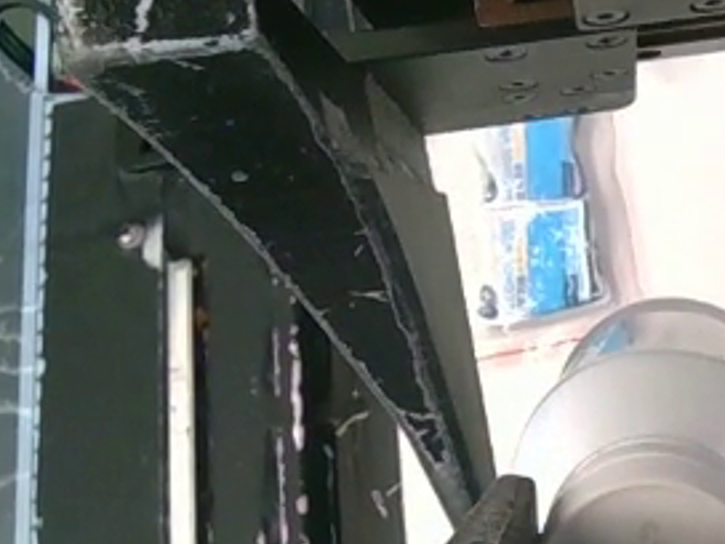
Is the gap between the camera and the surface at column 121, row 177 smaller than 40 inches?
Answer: Yep
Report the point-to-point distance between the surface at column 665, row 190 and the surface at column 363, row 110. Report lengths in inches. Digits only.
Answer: 13.2
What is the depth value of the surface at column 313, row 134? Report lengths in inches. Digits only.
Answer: 5.6
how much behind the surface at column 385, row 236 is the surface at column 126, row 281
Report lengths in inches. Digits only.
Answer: 15.3
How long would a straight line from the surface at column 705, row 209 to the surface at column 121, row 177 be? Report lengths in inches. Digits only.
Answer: 10.5
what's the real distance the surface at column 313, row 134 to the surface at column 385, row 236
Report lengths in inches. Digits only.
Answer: 0.9
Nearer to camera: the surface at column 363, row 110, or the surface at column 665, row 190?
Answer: surface at column 363, row 110
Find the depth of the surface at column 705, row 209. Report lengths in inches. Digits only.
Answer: 18.0
